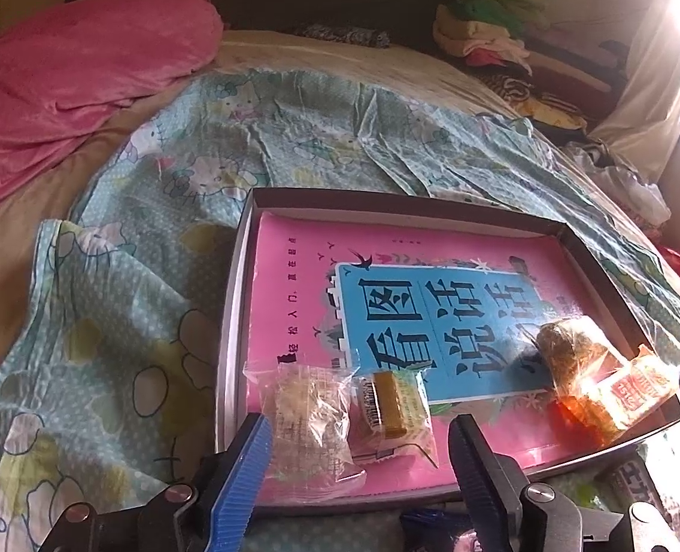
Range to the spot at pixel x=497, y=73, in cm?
It's roughly 133.1cm from the lens.

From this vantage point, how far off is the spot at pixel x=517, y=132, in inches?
Looks like 26.0in.

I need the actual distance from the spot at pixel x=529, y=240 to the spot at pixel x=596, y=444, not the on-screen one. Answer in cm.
I'd say 21.5cm.

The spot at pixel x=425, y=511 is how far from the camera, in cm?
Maybe 14.2cm.

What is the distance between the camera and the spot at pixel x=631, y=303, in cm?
29.0cm from the camera.

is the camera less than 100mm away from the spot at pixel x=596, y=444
No.

